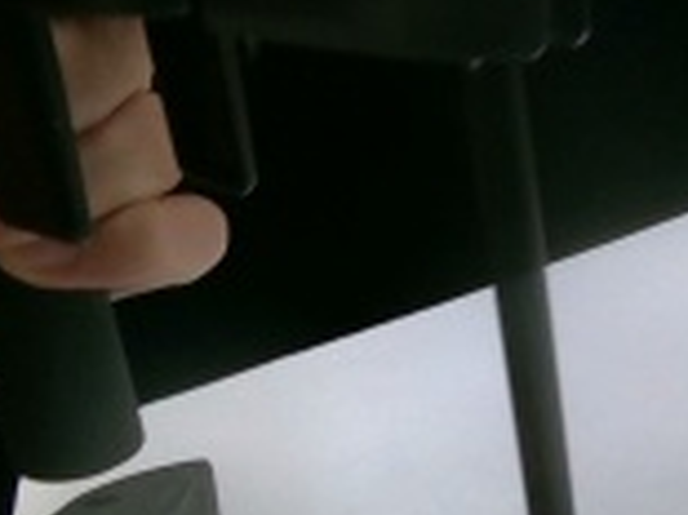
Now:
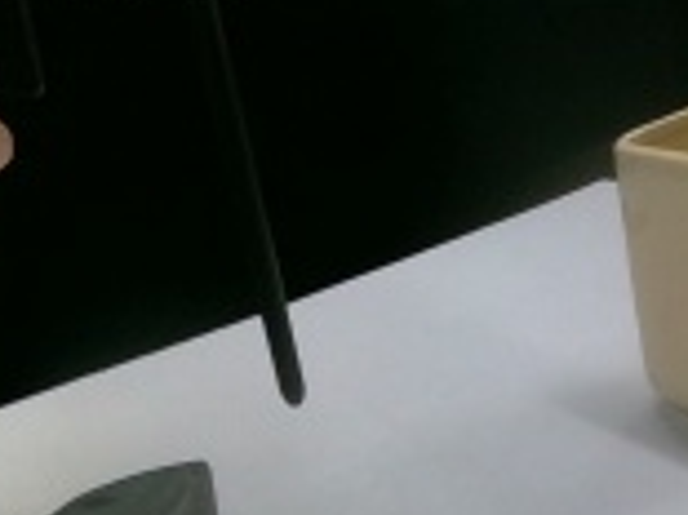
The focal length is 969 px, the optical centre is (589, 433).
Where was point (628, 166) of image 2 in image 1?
out of view
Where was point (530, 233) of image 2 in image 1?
out of view
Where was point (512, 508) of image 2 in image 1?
out of view
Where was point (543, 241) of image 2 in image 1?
out of view
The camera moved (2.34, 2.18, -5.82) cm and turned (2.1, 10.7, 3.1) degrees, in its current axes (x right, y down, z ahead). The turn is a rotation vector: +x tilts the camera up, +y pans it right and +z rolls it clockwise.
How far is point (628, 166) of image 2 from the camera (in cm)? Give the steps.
In image 1: out of view, so can't triangulate
Depth ≈ 34.4 cm
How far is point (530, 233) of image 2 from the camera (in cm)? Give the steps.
In image 1: out of view, so can't triangulate
Depth ≈ 61.3 cm
